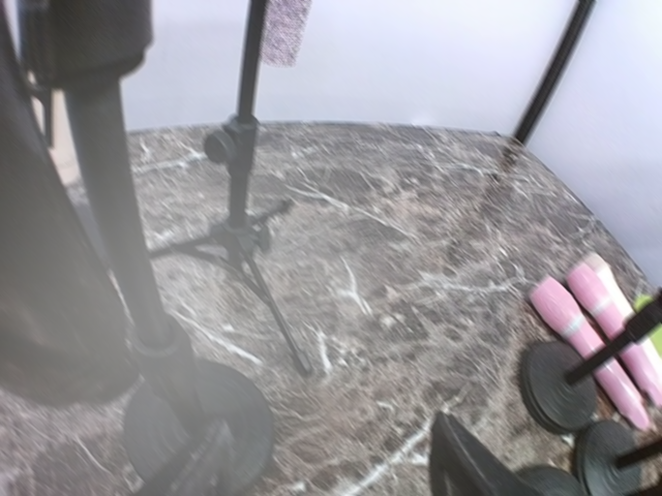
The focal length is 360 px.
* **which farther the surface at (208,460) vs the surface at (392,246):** the surface at (392,246)
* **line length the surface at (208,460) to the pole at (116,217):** 60 mm
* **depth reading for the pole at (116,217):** 72 mm
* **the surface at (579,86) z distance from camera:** 635 mm
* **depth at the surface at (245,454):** 78 mm
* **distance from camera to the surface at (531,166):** 671 mm
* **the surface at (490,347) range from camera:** 322 mm
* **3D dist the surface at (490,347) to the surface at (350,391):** 158 mm
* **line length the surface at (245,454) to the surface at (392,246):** 336 mm
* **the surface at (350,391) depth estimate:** 267 mm
